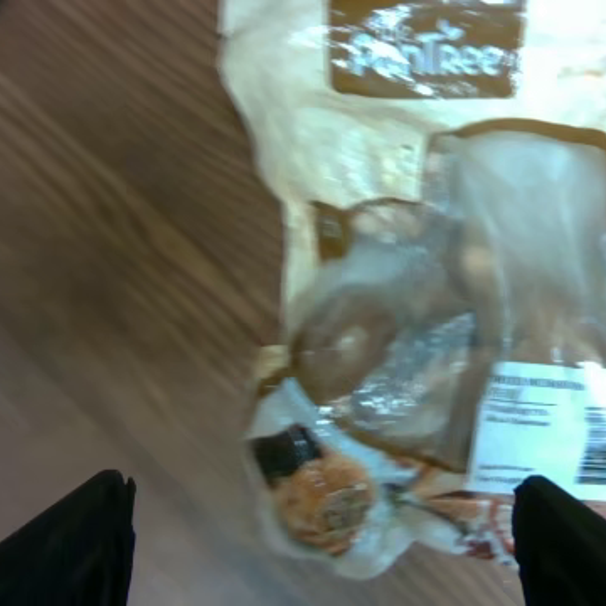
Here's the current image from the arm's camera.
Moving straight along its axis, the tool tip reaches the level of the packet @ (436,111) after 0.129 m.
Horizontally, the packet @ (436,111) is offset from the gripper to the right.
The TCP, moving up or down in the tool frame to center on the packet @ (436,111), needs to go 0.052 m up.
